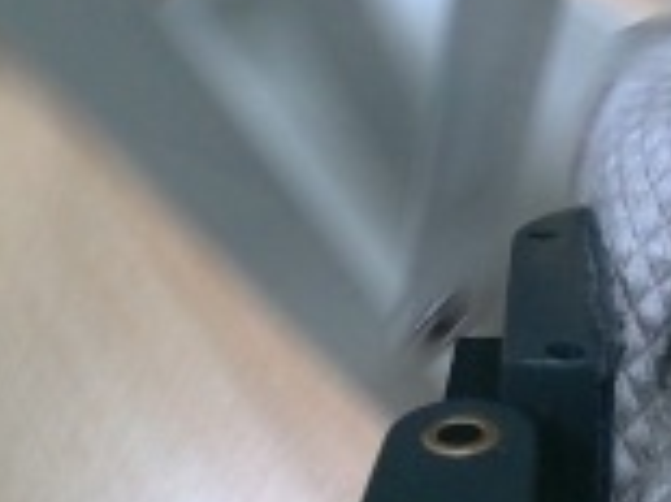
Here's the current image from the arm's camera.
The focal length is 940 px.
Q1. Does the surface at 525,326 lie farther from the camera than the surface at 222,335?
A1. no

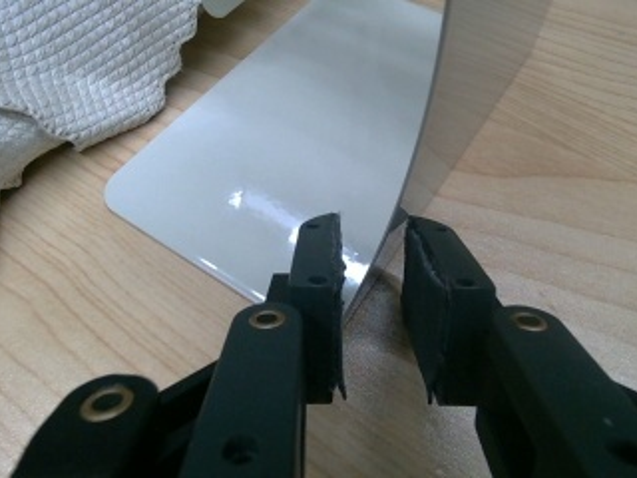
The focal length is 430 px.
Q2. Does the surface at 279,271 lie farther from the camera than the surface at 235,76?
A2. no

